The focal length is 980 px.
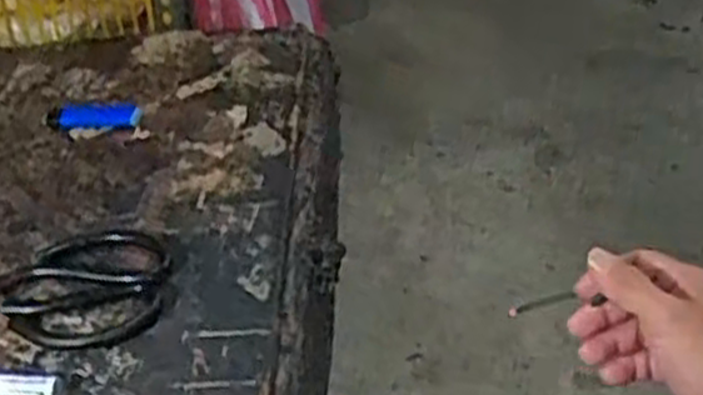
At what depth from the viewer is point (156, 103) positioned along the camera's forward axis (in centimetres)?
85.0

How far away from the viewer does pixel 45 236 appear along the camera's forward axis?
2.382 ft

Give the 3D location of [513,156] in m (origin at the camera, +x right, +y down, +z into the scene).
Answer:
(0.329, -0.083, 1.999)

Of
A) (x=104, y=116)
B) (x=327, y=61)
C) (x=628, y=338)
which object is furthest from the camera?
(x=327, y=61)

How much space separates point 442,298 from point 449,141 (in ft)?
1.249

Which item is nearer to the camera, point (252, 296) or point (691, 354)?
point (691, 354)

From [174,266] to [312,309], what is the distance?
0.324 feet

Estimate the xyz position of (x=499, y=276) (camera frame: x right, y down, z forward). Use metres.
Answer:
(0.272, 0.144, 1.820)

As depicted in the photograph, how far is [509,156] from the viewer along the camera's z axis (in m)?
2.000

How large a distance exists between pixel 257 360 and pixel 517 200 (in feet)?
4.489

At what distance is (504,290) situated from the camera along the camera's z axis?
5.901ft

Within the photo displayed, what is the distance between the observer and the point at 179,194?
0.749 meters

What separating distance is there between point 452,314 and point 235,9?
87.5 centimetres

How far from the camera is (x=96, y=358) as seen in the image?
0.625 metres

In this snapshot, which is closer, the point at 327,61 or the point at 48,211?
the point at 48,211

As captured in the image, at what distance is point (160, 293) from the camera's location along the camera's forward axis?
0.660 m

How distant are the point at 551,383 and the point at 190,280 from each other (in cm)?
100.4

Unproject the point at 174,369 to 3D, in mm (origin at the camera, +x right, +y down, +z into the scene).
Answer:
(-108, 105, 612)

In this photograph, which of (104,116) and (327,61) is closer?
(104,116)

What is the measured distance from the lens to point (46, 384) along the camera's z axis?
595mm

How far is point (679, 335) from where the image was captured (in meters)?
0.545

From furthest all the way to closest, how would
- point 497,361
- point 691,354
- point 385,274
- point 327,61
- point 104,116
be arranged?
point 385,274
point 497,361
point 327,61
point 104,116
point 691,354

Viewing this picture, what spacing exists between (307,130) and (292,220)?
0.119 meters
